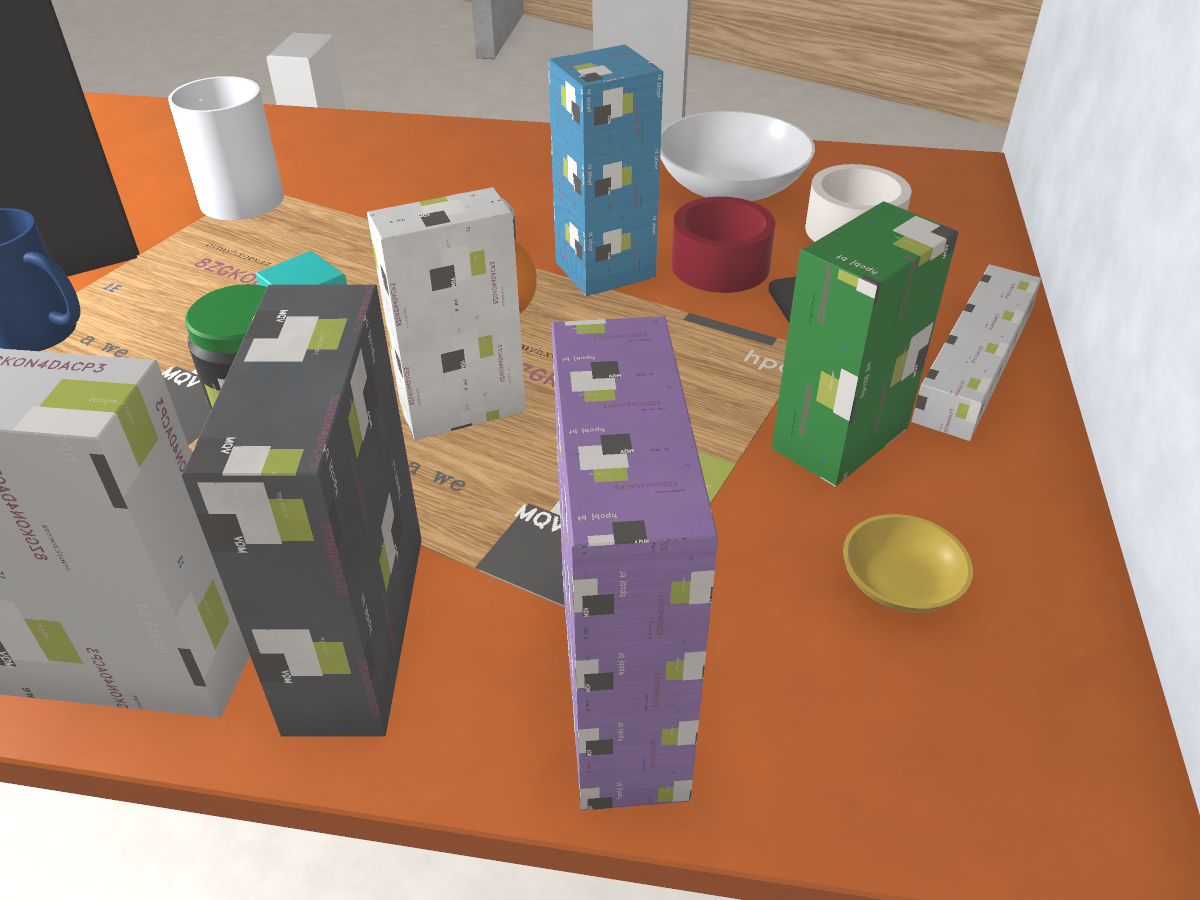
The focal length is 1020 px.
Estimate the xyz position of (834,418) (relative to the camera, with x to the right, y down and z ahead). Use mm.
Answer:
(163, -22, 706)

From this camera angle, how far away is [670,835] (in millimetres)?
540

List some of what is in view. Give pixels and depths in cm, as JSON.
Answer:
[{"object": "mug", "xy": [32, 288], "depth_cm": 83.6}]

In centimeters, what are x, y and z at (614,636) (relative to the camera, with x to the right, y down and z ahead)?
(0.6, 8.3, 45.1)

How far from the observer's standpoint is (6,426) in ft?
1.50

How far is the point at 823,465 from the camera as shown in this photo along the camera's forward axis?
0.74 m

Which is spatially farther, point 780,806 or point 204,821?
point 204,821

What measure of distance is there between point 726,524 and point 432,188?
56.7cm

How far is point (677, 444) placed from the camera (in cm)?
45.6

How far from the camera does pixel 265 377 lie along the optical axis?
0.50 metres

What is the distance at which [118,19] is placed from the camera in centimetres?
376.2

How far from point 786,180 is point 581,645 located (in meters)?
0.69

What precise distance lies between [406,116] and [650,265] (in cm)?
46.2

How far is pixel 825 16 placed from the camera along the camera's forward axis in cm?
314.6

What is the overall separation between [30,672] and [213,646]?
111 mm

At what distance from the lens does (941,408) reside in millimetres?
771

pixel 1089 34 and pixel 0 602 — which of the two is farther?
pixel 1089 34

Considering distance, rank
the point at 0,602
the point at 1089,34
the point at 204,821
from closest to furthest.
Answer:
1. the point at 0,602
2. the point at 1089,34
3. the point at 204,821
